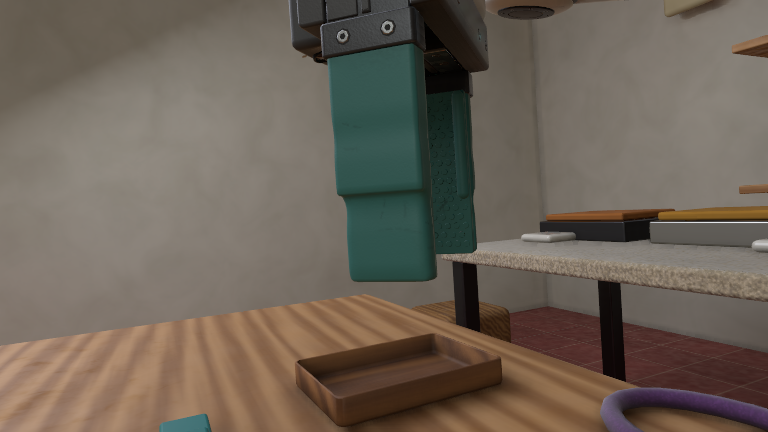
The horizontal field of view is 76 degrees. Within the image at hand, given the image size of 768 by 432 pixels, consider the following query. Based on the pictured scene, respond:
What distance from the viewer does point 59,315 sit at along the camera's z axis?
2849 millimetres

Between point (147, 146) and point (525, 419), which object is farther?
point (147, 146)

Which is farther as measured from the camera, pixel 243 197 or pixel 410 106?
pixel 243 197

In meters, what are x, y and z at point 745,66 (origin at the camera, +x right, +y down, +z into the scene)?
(2.077, -0.859, 2.824)

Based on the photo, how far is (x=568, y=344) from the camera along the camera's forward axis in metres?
3.21

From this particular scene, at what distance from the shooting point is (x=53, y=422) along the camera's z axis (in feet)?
1.54

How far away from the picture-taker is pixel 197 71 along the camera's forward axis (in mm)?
3181

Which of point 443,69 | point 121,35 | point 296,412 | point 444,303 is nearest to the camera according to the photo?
point 443,69

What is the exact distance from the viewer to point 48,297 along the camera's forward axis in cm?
282.8

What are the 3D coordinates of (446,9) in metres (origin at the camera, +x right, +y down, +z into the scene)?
(0.020, -0.065, 0.154)

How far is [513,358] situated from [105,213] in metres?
3.00

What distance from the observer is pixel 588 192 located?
3905 millimetres

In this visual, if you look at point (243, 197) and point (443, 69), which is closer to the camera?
point (443, 69)

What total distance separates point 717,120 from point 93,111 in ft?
12.33

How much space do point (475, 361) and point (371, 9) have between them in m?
0.45

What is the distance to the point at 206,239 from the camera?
3192mm

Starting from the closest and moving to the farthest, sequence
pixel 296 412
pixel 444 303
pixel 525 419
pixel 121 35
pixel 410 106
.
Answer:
pixel 410 106 < pixel 525 419 < pixel 296 412 < pixel 444 303 < pixel 121 35

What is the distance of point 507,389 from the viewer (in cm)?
48.0

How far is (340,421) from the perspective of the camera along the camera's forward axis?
1.362ft

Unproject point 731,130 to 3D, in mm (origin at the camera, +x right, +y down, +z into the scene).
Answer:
(2060, -507, 2914)

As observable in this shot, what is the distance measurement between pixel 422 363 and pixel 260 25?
10.746 feet

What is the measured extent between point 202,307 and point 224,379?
9.264 feet

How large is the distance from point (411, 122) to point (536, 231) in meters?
4.41
